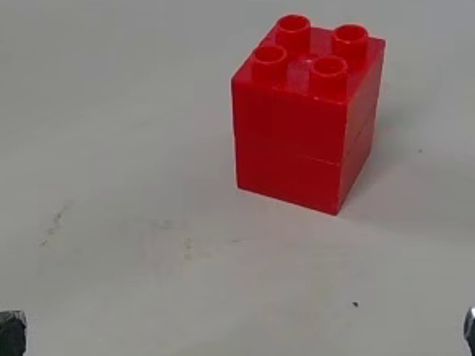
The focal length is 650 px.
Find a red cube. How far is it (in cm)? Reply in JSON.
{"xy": [308, 86], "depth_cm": 15.3}
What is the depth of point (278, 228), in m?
0.169
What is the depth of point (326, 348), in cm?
14.0
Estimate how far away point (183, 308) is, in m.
0.152
